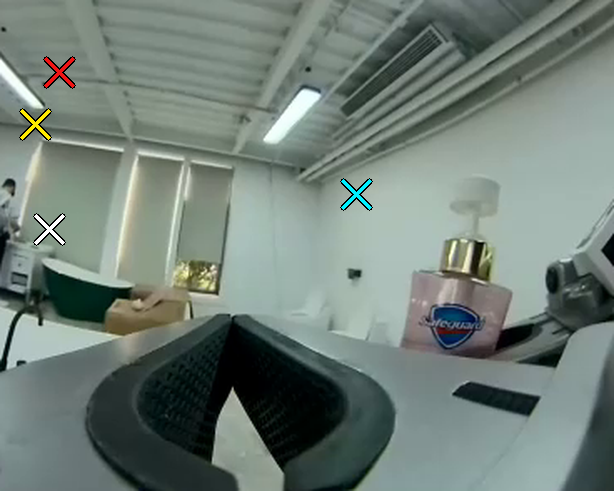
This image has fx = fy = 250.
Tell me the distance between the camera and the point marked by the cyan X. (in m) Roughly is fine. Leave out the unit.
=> 3.6
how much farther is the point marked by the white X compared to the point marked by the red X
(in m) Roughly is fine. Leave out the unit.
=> 1.0
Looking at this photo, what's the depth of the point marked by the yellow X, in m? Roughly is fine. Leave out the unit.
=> 2.0
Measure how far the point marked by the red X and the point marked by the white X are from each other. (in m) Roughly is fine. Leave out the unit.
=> 2.3
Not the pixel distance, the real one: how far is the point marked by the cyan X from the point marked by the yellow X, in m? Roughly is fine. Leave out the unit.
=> 5.0
